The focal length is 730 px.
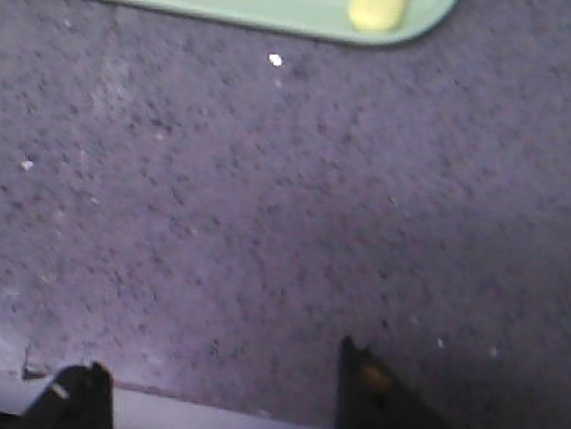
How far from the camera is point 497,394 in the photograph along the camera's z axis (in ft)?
0.94

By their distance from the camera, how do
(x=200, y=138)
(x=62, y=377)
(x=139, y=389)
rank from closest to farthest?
(x=62, y=377) → (x=139, y=389) → (x=200, y=138)

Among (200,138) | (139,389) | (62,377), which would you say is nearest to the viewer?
(62,377)

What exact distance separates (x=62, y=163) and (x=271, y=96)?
0.300ft

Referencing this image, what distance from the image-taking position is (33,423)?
0.09 metres

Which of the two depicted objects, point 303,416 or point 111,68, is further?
point 111,68

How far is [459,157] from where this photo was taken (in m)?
0.31

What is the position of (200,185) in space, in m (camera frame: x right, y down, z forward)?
(-0.035, -0.012, 0.297)

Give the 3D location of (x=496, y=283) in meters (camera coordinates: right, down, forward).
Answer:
(0.081, 0.027, 0.296)

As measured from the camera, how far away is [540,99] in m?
0.31

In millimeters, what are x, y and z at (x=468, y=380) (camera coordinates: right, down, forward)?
(69, 63, 288)

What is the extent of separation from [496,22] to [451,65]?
0.088ft

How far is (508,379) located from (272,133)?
0.432 ft

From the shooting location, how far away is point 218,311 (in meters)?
0.29

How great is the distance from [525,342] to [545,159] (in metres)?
0.07

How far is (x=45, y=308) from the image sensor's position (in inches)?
11.11

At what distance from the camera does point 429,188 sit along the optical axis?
0.993ft

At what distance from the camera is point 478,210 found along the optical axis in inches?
11.89

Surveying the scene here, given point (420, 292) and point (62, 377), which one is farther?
point (420, 292)

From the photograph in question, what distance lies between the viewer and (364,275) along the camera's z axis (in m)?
0.29

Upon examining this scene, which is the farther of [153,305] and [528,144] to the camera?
[528,144]

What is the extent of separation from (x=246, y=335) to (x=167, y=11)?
14.2 cm

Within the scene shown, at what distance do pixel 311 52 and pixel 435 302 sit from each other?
0.376ft
